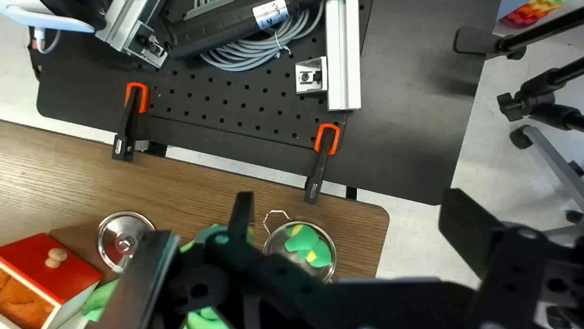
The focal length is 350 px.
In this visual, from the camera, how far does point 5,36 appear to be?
1320 millimetres

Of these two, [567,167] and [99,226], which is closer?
[99,226]

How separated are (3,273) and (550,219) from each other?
1.394m

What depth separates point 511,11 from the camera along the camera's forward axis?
0.950m

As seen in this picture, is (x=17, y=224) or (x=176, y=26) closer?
(x=176, y=26)

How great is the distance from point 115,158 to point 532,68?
1.234m

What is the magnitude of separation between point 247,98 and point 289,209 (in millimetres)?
164

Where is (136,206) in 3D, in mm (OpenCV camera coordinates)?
(-228, 62, 507)

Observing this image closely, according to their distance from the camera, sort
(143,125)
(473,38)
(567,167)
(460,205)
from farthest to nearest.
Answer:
(567,167), (143,125), (473,38), (460,205)

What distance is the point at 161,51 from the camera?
1.540 feet

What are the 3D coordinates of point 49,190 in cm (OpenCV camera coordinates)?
(-36.3, 3.9, 51.8)

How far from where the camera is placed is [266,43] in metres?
0.452

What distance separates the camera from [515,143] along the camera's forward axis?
3.679 feet

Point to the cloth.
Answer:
(203, 322)

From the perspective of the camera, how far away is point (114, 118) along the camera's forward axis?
497 millimetres

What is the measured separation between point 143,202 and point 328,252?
27.7 cm

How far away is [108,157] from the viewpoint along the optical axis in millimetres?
506

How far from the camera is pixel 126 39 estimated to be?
1.423 ft
